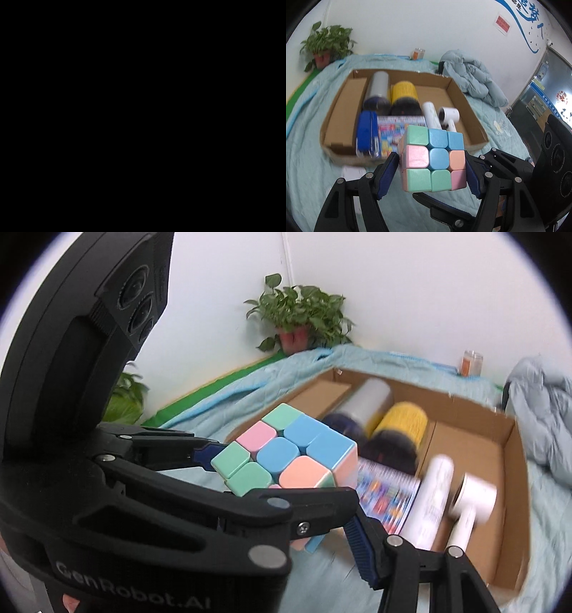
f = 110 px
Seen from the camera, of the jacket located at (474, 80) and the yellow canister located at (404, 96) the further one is the jacket.
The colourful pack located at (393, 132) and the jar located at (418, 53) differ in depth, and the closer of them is the colourful pack.
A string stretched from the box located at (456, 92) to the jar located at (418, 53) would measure 23.3 inches.
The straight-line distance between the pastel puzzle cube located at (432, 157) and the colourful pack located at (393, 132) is 9.1 inches.
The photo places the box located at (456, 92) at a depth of 20.3 inches.
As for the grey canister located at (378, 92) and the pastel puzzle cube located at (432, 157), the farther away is the grey canister.
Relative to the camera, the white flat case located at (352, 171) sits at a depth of 8.1 inches.
